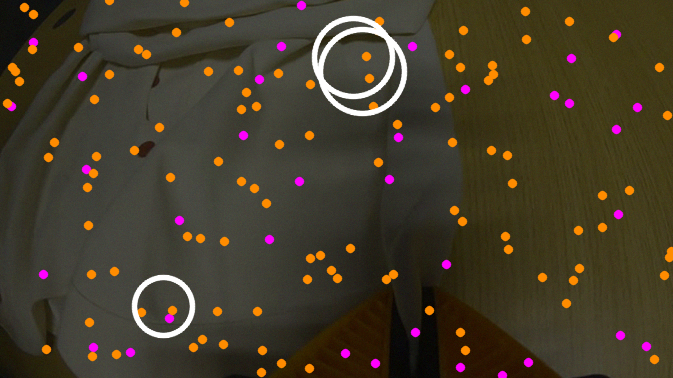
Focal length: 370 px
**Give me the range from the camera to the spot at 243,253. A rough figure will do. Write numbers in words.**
Seventeen centimetres.

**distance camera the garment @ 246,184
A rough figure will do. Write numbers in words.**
Nineteen centimetres.

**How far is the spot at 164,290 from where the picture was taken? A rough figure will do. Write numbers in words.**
Seventeen centimetres.

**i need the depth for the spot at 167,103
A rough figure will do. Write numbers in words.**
Twenty-four centimetres.

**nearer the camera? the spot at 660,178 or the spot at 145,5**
The spot at 660,178.

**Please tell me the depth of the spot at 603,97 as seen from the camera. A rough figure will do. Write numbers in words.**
Seventeen centimetres.

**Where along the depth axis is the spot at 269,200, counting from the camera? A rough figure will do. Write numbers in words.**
Eighteen centimetres.

